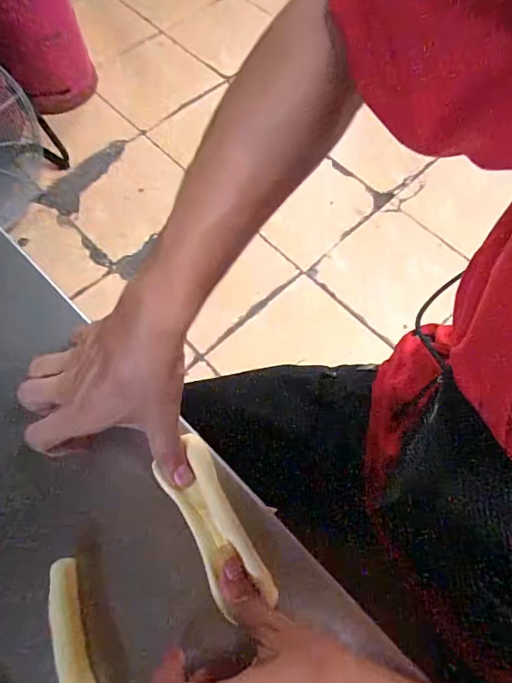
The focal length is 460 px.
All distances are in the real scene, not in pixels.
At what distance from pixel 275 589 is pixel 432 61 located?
32.5 centimetres

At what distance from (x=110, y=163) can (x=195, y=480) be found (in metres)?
1.501

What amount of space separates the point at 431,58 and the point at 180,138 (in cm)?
155.1

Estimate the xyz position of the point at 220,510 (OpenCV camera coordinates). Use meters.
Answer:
(-0.023, 0.114, 0.315)

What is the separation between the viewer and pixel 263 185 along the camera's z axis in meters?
0.280

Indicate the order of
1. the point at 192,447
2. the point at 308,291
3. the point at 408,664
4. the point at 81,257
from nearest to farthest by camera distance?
the point at 408,664
the point at 192,447
the point at 308,291
the point at 81,257

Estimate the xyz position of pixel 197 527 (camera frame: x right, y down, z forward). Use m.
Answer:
(-0.039, 0.124, 0.313)

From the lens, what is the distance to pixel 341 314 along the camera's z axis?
1.285 m

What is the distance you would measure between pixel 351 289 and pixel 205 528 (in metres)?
1.150

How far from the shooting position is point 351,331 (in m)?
1.283

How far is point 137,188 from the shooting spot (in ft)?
4.915

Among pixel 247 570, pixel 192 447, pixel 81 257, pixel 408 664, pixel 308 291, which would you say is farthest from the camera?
pixel 81 257

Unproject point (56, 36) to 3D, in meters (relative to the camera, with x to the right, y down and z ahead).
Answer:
(-0.620, -0.955, 1.416)

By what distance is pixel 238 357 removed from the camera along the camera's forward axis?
4.179 ft

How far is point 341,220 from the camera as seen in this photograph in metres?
1.517

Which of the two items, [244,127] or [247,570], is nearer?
[244,127]

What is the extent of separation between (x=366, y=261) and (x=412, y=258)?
14.0cm

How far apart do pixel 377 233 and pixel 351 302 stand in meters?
0.257

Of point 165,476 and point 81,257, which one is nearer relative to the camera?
point 165,476

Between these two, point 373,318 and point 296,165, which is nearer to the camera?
point 296,165

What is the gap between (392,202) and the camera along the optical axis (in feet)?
4.750

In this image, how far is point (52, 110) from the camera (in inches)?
64.02

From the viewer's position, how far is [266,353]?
4.224 ft
